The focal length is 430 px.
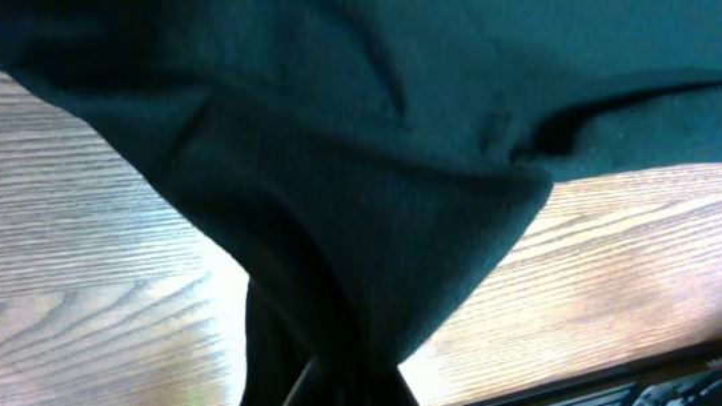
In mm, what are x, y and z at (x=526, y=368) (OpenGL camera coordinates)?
(142, -142, -373)

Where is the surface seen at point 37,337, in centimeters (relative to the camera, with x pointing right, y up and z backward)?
(-16.0, -6.7, -21.0)

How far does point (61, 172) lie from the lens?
16.7 cm

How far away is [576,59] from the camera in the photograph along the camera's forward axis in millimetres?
199

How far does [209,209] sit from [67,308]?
4.08 inches

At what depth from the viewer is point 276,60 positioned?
0.525 feet

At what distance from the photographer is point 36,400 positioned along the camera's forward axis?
0.769 feet

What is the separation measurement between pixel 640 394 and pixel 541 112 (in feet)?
1.162

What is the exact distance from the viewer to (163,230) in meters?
0.195

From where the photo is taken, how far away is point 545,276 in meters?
0.301

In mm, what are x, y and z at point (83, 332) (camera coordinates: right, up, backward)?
(-141, -66, -216)

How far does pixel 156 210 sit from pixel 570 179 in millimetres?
215

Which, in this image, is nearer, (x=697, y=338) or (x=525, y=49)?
(x=525, y=49)

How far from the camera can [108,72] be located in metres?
0.147

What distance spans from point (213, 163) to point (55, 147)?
6.0 cm

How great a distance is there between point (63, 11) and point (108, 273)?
0.386 ft

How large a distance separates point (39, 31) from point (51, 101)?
0.024 m

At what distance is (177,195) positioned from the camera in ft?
0.552

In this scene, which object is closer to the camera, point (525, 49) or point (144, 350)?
point (525, 49)

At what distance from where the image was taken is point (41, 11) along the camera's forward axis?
13.2 cm

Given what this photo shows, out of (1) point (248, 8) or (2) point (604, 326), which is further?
(2) point (604, 326)

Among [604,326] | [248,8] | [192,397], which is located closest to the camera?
[248,8]

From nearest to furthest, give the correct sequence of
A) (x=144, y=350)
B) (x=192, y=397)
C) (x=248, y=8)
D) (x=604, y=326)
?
1. (x=248, y=8)
2. (x=144, y=350)
3. (x=192, y=397)
4. (x=604, y=326)
